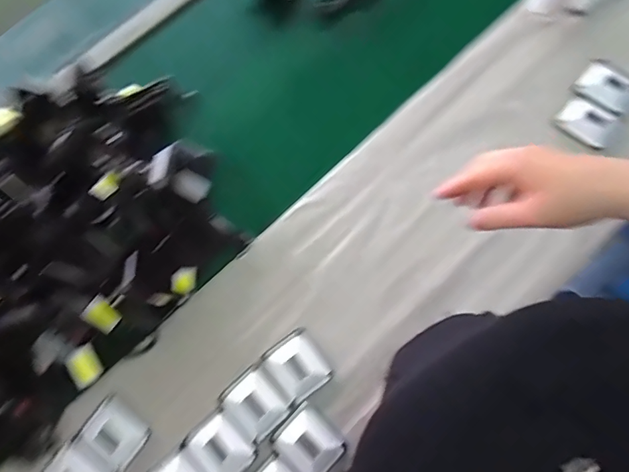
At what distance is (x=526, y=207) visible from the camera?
14.10 inches

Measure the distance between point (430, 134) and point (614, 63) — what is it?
323 mm

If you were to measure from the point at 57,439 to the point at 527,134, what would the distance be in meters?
0.805

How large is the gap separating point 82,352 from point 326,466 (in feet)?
1.151

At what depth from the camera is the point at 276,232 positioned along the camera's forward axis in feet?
2.168

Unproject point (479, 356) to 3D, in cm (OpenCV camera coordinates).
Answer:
(12.6, 9.2, 36.1)

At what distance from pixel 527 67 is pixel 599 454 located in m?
0.620

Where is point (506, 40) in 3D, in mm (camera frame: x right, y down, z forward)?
(308, -314, 748)

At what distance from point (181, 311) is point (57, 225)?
218mm

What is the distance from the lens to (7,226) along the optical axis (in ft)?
2.057

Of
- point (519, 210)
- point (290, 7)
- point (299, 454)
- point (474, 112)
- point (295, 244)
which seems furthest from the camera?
point (290, 7)

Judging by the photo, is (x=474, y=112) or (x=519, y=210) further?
(x=474, y=112)

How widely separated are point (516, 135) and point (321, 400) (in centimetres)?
49.9

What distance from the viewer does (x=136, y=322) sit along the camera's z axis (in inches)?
24.18

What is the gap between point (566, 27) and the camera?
0.779 m

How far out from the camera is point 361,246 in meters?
0.649

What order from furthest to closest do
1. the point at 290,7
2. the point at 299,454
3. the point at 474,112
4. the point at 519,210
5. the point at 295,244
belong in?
1. the point at 290,7
2. the point at 474,112
3. the point at 295,244
4. the point at 299,454
5. the point at 519,210

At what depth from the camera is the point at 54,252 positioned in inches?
25.32

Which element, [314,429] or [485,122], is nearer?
[314,429]

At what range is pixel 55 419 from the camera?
630 millimetres

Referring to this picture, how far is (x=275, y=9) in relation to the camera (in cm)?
79.3

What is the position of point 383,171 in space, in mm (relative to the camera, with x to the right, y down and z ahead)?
(103, -97, 696)

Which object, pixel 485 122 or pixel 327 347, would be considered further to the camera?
pixel 485 122
